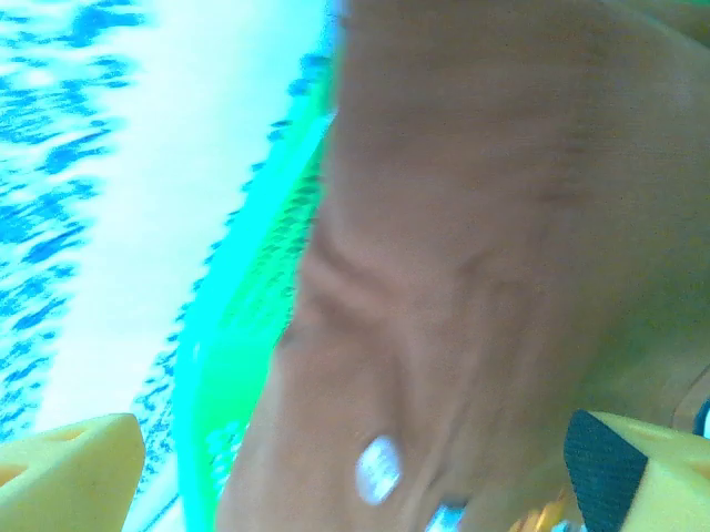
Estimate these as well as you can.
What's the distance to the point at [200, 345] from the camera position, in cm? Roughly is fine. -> 29
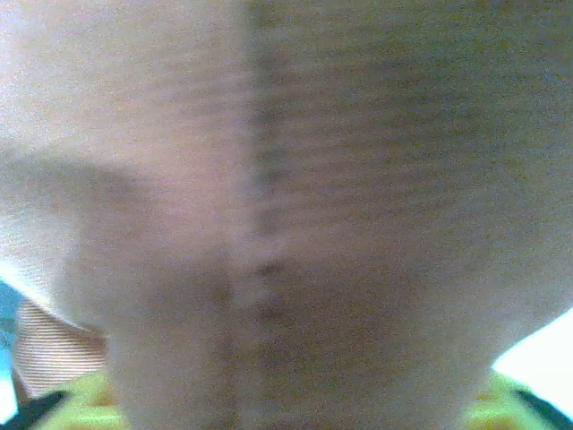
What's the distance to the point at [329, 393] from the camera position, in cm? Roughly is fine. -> 6
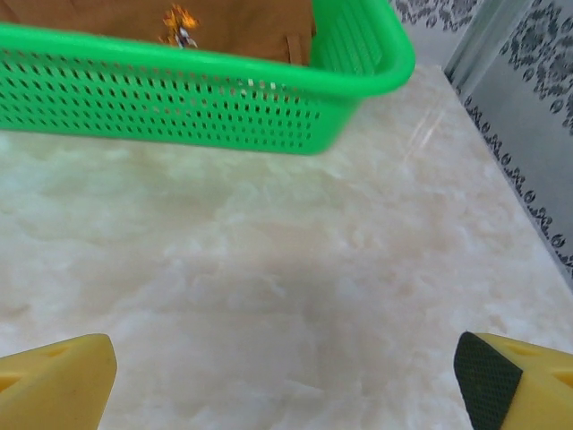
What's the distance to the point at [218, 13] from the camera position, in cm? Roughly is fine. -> 26
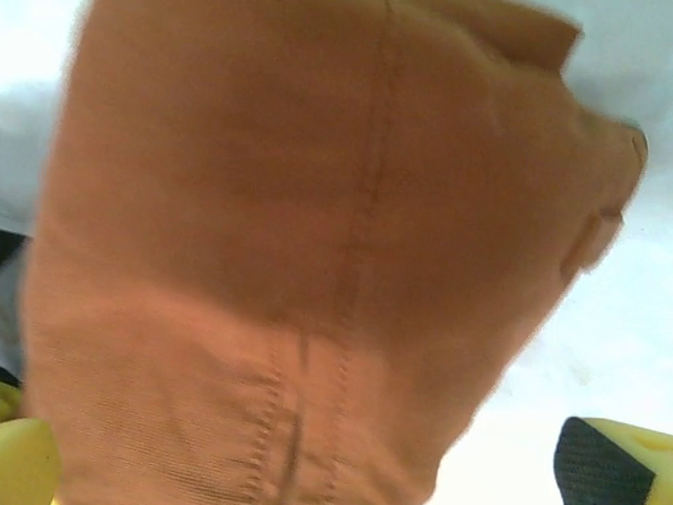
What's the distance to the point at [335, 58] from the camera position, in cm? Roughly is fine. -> 10
